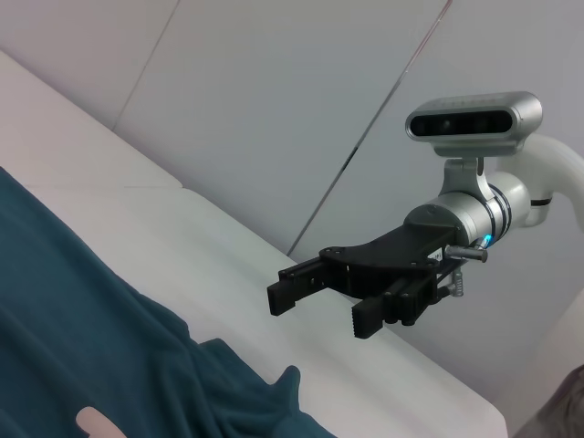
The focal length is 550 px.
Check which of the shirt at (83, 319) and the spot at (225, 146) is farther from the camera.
Looks like the spot at (225, 146).

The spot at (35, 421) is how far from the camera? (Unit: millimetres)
I'd estimate 305 mm.

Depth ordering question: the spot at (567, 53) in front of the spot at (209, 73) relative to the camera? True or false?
true

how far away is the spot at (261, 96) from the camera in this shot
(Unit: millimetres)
Roughly 896 mm.

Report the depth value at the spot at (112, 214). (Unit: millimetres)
Depth: 635 mm.

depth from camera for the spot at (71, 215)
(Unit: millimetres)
About 574 mm from the camera.

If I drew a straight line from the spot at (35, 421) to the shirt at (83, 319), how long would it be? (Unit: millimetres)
Around 118 mm, point to point.

